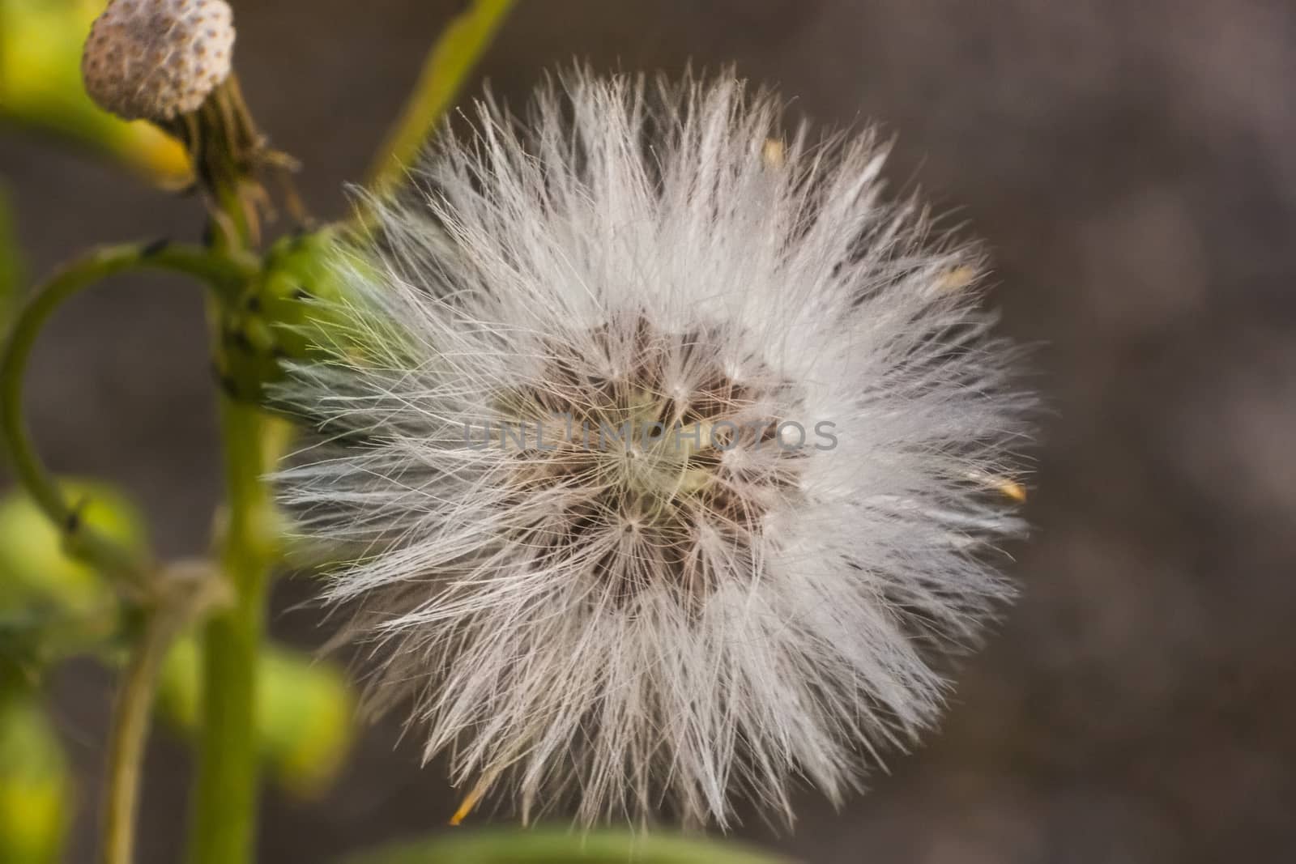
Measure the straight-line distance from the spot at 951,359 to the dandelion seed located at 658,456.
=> 9 mm
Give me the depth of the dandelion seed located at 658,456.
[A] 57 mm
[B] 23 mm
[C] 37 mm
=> A
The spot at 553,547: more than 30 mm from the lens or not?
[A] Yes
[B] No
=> A
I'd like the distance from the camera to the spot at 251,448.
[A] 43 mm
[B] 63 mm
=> B
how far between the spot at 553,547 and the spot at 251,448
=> 12 mm
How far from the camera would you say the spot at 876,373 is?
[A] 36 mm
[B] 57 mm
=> B
